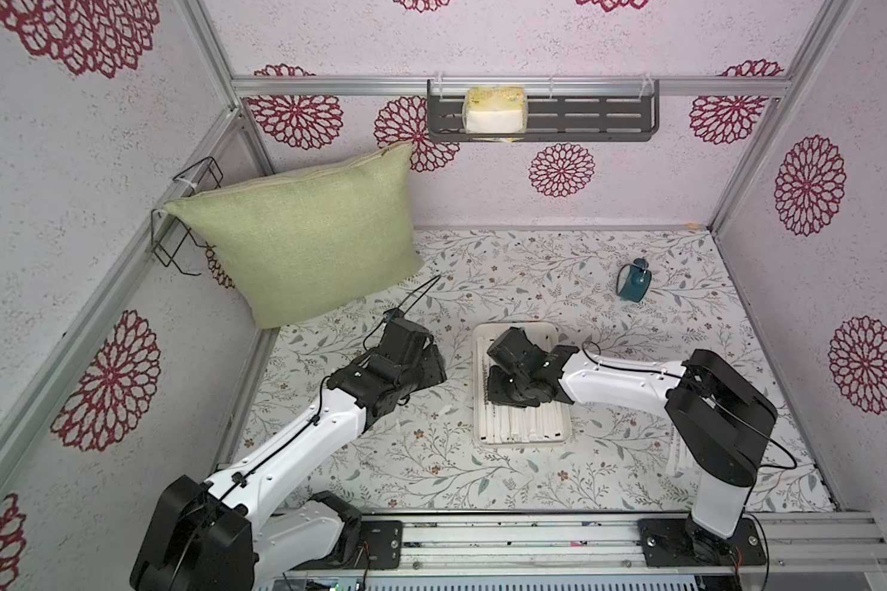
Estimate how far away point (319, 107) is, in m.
1.004
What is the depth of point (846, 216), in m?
0.840
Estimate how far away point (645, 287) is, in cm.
103.7
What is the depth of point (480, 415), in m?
0.892
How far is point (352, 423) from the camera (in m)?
0.551
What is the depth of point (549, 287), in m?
1.121
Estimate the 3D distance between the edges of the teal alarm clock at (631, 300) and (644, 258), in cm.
10.3
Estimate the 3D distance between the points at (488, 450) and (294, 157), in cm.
82.6
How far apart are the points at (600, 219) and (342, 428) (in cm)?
96.5
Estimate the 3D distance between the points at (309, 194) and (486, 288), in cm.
47.8
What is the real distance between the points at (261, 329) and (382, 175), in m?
0.538
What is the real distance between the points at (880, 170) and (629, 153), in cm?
49.0
